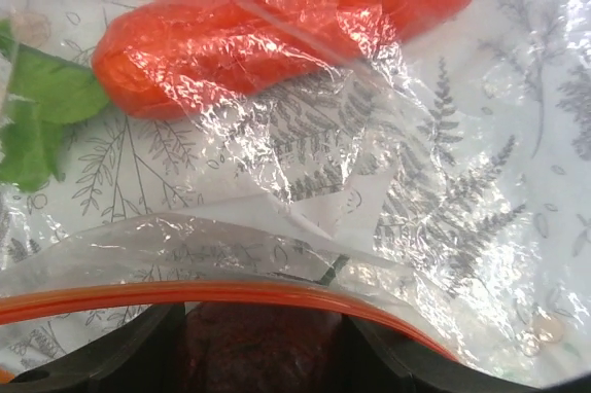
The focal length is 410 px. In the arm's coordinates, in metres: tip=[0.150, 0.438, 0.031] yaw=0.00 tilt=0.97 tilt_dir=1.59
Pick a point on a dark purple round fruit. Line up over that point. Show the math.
Dark purple round fruit: pixel (255, 386)
Where the gripper would land: (258, 303)
Gap right in the picture ~ 0.002 m
Gap up in the picture ~ -0.018 m
Picture right, in the arm's axes = (cos(yaw), sin(yaw)) = (cos(0.00), sin(0.00)) = (1.000, 0.000)
Picture up, in the arm's axes = (-sin(yaw), cos(yaw)) = (0.000, 1.000)
Move = gap right * picture right + gap up * picture up = 0.002 * (1.000, 0.000) + (-0.018) * (0.000, 1.000) = (0.002, -0.018) m
Goal = tip + move = (0.150, 0.438) + (0.002, -0.018) = (0.152, 0.420) m
Length of the move = sqrt(0.002**2 + (-0.018)**2) = 0.018 m
Lined up before moving (within 0.02 m)? 0.018 < 0.02, so yes
